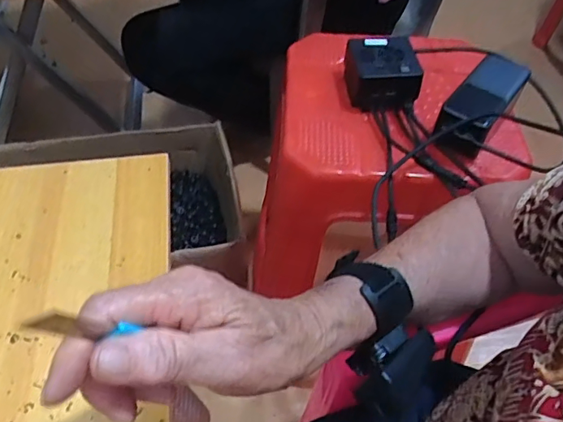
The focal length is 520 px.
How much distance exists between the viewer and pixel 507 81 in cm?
55.3

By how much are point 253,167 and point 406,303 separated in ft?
2.868

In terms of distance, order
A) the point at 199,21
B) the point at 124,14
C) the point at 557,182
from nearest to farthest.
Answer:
the point at 557,182
the point at 199,21
the point at 124,14

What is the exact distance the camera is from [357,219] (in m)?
0.588

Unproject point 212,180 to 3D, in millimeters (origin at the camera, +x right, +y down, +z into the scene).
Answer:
(-142, -63, 1063)

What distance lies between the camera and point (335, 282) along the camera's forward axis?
1.075 feet

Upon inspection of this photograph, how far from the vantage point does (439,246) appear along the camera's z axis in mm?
366

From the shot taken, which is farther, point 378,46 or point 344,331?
point 378,46

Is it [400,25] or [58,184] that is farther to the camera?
[400,25]

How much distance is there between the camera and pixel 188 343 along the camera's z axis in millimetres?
236

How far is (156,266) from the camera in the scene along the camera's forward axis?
0.434 m

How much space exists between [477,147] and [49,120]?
3.428 ft

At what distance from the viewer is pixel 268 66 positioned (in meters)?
0.943

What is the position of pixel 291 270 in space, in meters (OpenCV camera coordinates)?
(0.012, 0.075, 0.643)

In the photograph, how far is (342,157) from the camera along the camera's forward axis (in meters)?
0.554

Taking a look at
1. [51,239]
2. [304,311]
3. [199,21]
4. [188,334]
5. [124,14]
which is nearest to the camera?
[188,334]

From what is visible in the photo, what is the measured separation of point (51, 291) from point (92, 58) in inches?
40.88

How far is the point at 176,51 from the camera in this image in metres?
0.893

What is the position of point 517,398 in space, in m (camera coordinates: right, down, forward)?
(0.136, 0.109, 0.299)

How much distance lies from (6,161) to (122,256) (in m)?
0.614

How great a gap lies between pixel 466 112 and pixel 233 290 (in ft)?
1.198

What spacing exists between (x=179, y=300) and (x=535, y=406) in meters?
0.198

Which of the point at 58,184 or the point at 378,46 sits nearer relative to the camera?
the point at 58,184
